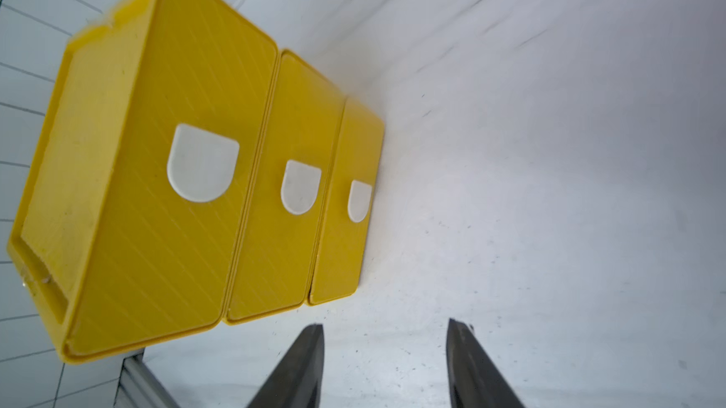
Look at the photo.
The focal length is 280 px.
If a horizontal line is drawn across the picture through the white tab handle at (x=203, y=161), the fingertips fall below it.
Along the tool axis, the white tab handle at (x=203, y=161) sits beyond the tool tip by 9 cm.
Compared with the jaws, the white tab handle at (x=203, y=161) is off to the left.
